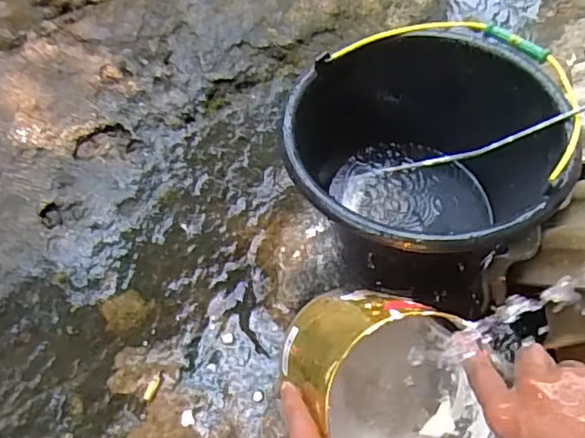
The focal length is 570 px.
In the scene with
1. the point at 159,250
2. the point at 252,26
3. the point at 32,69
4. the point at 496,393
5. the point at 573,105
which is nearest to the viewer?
the point at 496,393

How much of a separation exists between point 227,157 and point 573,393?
53.3cm

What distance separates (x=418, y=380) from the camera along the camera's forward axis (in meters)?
0.578

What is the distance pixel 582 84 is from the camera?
33.20 inches

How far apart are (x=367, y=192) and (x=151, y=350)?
324 millimetres

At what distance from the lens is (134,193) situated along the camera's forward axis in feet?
2.341

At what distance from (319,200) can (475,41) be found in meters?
0.286

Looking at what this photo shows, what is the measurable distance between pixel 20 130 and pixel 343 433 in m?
0.533

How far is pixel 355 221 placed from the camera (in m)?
0.513

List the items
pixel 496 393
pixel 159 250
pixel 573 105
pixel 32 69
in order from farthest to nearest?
1. pixel 32 69
2. pixel 159 250
3. pixel 573 105
4. pixel 496 393

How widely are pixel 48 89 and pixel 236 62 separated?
0.258 m

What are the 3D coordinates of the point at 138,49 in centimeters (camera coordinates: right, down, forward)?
(-21.7, -23.9, 81.0)

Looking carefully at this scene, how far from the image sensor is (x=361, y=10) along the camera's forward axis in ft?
3.063

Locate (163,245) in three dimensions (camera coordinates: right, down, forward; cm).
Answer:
(-15.6, 3.2, 69.6)

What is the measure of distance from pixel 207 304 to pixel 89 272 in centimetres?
13.9

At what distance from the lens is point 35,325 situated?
628 mm

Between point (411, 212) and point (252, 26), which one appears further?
point (252, 26)

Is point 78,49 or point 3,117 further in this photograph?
point 78,49

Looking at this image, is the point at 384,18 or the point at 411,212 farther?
the point at 384,18

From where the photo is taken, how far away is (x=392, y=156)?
2.489 feet

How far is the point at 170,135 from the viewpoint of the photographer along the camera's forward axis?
0.755 meters

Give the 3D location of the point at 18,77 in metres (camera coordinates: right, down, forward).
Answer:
(-0.364, -0.188, 0.767)

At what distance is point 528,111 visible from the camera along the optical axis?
2.069 feet
